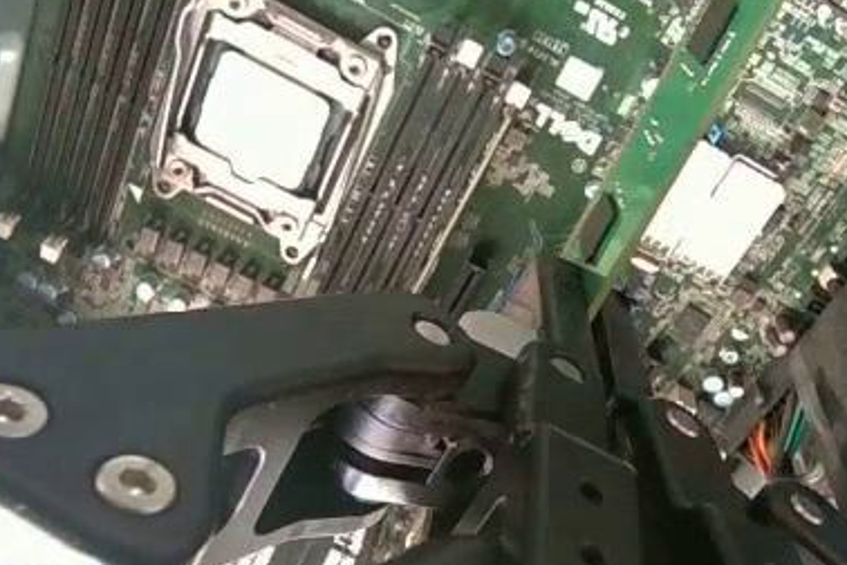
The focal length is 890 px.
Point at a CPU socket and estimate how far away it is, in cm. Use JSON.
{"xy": [276, 102], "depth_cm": 32.4}
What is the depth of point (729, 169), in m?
0.319
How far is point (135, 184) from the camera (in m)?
0.354
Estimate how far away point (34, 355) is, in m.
0.081
